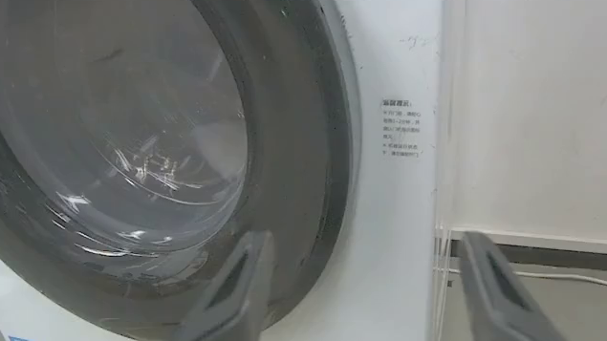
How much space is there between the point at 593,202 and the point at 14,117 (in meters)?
0.911

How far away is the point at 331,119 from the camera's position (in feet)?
1.082

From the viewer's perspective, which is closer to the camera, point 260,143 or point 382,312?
point 260,143

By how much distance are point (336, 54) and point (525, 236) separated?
0.750 m

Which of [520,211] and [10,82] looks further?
[520,211]

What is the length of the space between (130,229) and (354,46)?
342mm

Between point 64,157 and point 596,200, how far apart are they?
865mm

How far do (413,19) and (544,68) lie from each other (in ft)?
1.856

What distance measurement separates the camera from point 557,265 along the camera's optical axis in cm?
89.3

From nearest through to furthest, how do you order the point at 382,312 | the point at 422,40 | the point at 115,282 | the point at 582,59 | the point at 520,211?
the point at 422,40 → the point at 382,312 → the point at 115,282 → the point at 582,59 → the point at 520,211

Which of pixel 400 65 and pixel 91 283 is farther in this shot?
pixel 91 283

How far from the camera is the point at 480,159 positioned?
34.68 inches

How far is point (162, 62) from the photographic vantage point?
1.555ft

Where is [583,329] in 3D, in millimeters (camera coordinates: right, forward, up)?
(488, 746, -275)

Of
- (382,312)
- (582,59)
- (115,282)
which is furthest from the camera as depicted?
(582,59)

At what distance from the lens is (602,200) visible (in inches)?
32.40

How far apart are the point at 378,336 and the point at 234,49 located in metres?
0.300

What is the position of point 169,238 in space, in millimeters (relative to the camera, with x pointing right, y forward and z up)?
(-146, 525, -75)

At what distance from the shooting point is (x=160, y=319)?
0.490 meters

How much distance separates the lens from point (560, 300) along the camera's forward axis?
820 mm

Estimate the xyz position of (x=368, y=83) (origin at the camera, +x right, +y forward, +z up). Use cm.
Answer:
(5.0, 36.2, 6.6)

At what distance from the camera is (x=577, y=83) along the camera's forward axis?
773mm

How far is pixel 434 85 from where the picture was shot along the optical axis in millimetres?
344
